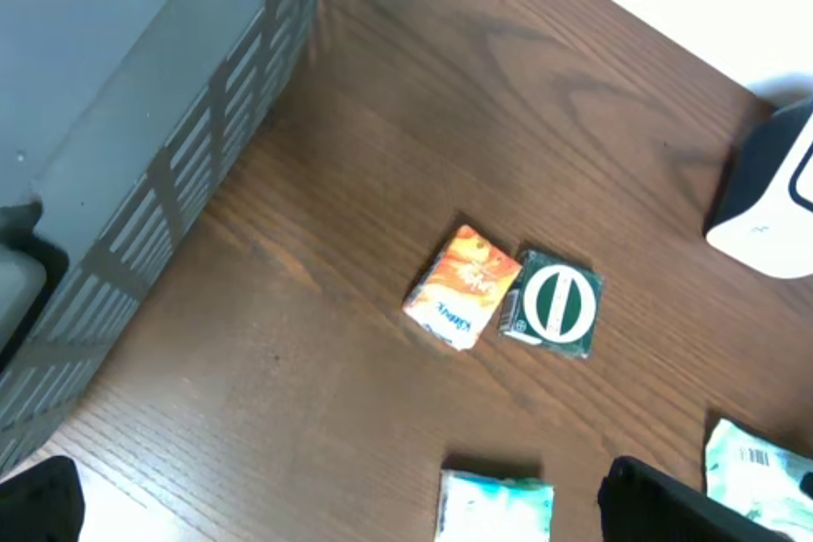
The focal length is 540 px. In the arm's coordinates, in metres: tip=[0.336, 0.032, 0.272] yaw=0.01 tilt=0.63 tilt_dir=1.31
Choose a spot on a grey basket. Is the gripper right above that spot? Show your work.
Grey basket: pixel (173, 77)
Going straight down, the gripper lands at: (256, 409)
Error right in the image ≈ -0.041 m
Error up in the image ≈ 0.120 m
Image right, in the arm's axes = (cos(yaw), sin(yaw)) = (cos(0.01), sin(0.01)) = (1.000, 0.010)
Image up, in the arm's axes = (-sin(yaw), cos(yaw)) = (-0.010, 1.000)
Move = error right · image right + error up · image up = -0.041 · (1.000, 0.010) + 0.120 · (-0.010, 1.000) = (-0.042, 0.120) m
Goal = tip + move = (0.336, 0.032) + (-0.042, 0.120) = (0.294, 0.152) m
Length of the move = √((-0.042)² + 0.120²) = 0.127 m
Lined up (within 0.02 m)? 0.127 ≥ 0.02, so no
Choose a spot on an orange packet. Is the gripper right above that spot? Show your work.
Orange packet: pixel (456, 297)
Going straight down, the gripper lands at: (256, 409)
Error right in the image ≈ 0.132 m
Error up in the image ≈ 0.078 m
Image right, in the arm's axes = (cos(yaw), sin(yaw)) = (cos(0.01), sin(0.01)) = (1.000, 0.010)
Image up, in the arm's axes = (-sin(yaw), cos(yaw)) = (-0.010, 1.000)
Move = error right · image right + error up · image up = 0.132 · (1.000, 0.010) + 0.078 · (-0.010, 1.000) = (0.131, 0.079) m
Goal = tip + move = (0.336, 0.032) + (0.131, 0.079) = (0.467, 0.111) m
Length of the move = √(0.131² + 0.079²) = 0.153 m
Lined up (within 0.02 m)? 0.153 ≥ 0.02, so no
